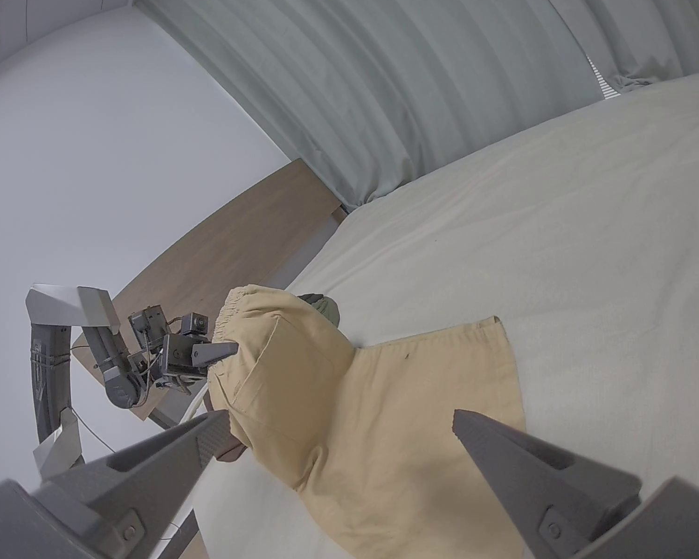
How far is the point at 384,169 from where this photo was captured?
4.050ft

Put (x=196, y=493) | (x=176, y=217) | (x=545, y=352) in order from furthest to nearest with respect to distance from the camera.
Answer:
(x=176, y=217) > (x=196, y=493) > (x=545, y=352)

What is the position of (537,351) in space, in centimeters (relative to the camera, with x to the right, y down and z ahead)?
(19.6, 7.2, 20.7)

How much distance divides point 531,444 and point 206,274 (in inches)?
43.15

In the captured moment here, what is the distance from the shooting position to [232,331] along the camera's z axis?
10.45 inches

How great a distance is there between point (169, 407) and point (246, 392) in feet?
2.858

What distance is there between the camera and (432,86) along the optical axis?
33.38 inches

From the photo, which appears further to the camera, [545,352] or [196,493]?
[196,493]

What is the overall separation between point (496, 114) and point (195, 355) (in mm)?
1255

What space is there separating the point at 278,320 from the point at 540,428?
295mm

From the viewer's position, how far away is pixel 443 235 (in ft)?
1.749

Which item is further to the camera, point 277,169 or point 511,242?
point 277,169

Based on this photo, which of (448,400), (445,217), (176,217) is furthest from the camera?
(176,217)

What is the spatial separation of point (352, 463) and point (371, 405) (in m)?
0.080

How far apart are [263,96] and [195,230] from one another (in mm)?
896

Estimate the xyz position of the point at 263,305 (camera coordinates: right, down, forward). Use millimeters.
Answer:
(-107, 32, 288)

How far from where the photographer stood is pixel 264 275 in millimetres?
1090

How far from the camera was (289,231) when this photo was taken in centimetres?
123.2

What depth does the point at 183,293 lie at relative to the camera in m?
0.848

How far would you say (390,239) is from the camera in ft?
2.373

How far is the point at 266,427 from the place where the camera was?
228mm

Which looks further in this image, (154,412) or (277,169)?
(277,169)

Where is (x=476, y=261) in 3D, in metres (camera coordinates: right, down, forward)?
(0.217, -0.032, 0.388)
